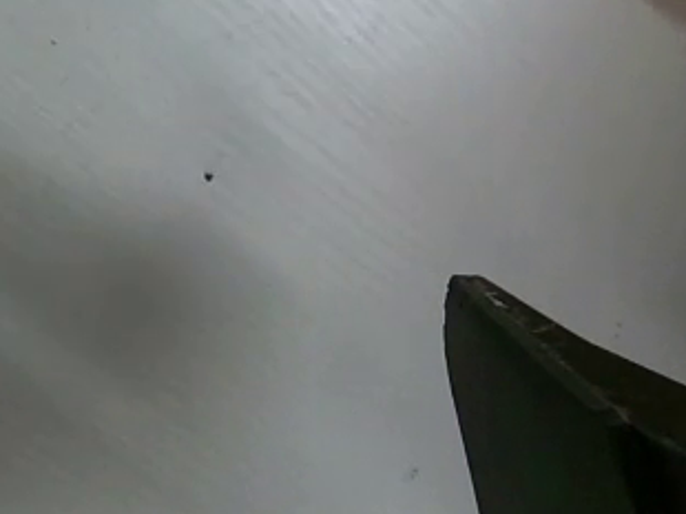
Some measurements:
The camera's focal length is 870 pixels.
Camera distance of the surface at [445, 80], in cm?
22.3 cm
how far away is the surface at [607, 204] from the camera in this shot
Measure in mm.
248 mm
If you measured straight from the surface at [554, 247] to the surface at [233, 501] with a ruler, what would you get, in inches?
4.4 in
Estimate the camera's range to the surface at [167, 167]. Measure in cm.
20.7 cm
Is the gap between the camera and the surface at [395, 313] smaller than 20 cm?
no
